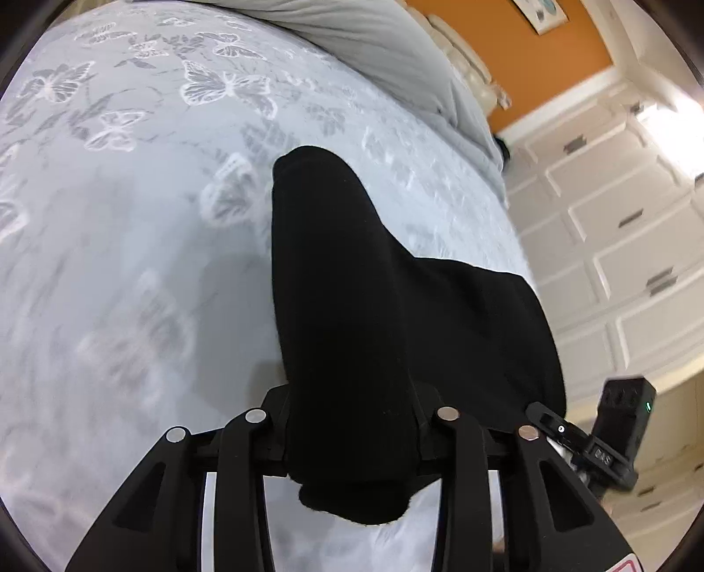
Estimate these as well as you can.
Checking: how far is the spot at 256,302 from my camera right now?
Answer: about 18.6 cm
Checking: how far is the spot at 383,105 from my camera right now?
Answer: about 58.4 cm
Checking: how far is the spot at 335,340 from my camera right now?
Answer: about 9.2 cm
Checking: how far is the spot at 237,75 from my camera right now?
Answer: about 26.7 cm
